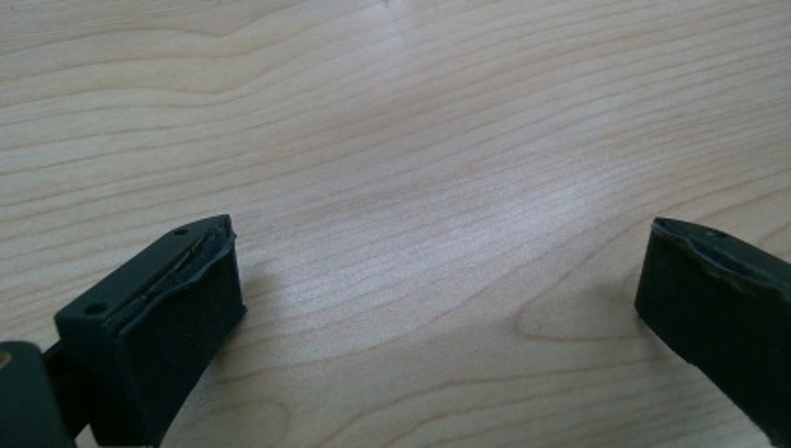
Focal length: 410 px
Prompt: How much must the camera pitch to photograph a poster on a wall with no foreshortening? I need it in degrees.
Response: 66°

